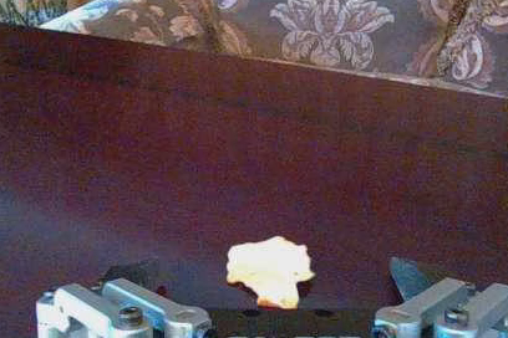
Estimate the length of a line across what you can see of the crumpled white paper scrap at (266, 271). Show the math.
True span ≈ 3.8 cm
Edge pixels: (227, 269), (314, 274)
Span in pixels = √((314 − 227)² + (274 − 269)²) = 87 px
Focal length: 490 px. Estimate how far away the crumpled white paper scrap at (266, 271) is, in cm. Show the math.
Depth = focal length × true span / span in pixels = 490 × 3.8 / 87 = 21.4 cm
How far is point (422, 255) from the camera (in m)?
0.220
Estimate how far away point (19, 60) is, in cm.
41.9
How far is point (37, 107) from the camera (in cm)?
34.8
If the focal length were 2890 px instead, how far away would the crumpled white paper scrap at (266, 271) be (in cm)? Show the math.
Depth = focal length × true span / span in pixels = 2890 × 3.8 / 87 = 126.2 cm
